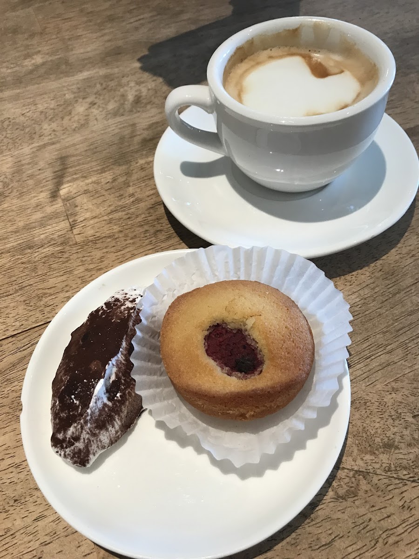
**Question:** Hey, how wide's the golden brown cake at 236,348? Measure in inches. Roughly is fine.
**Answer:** 3 in

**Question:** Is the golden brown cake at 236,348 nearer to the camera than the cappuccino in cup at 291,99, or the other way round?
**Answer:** the golden brown cake

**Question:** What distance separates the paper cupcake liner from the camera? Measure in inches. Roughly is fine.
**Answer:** 12 in

